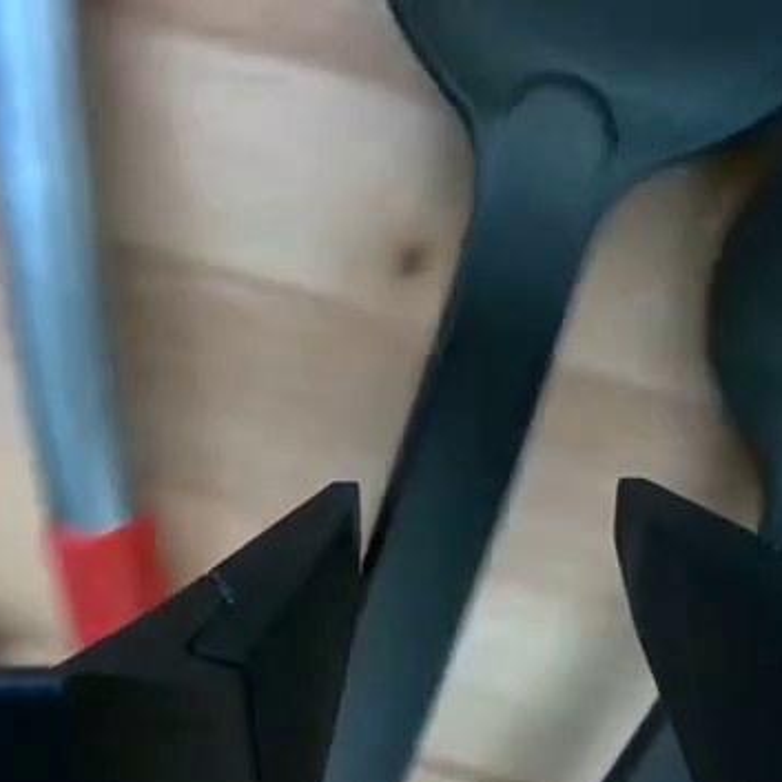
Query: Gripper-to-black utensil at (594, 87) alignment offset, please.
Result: Right by 1.0 centimetres; up by 6.0 centimetres.
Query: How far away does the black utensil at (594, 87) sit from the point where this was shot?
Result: 9.3 centimetres.
